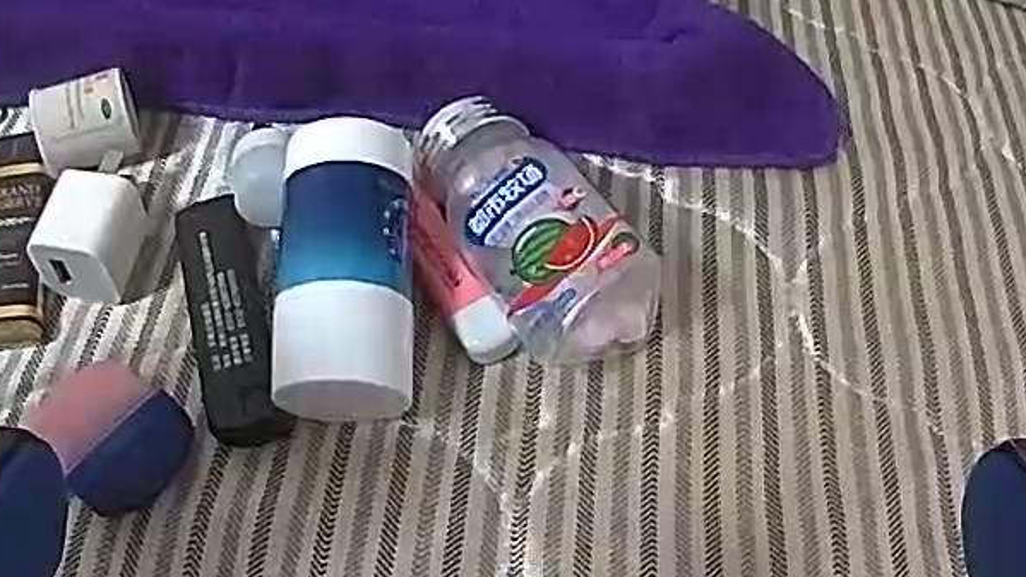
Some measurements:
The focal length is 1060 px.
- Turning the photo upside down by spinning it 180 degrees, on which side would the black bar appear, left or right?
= right
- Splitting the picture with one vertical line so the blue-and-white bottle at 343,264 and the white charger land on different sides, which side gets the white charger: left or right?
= left
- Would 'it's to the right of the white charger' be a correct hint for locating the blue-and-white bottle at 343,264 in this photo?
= yes
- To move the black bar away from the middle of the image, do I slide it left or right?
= left
